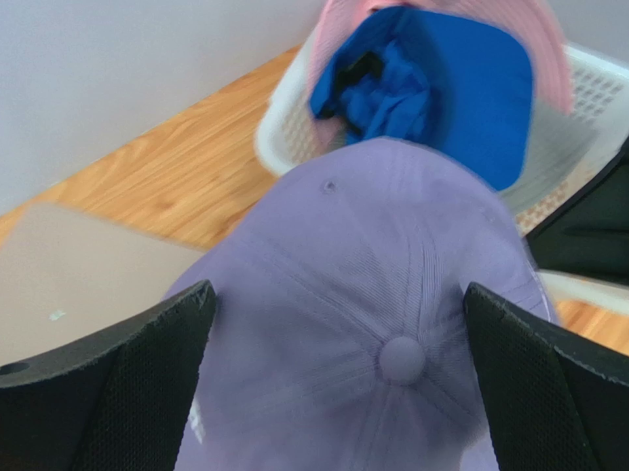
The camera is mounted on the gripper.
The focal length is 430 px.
Would a small move of the gripper to the camera's right take it farther from the pink hat located at 536,34?
Answer:
no
If the pink hat located at 536,34 were slid sideways to the farther side edge of the photo, which edge would it reach, right or left?
Answer:
left
Which side edge of the frame is the white basket located at 609,89 closest to: right or left?
Answer:
right
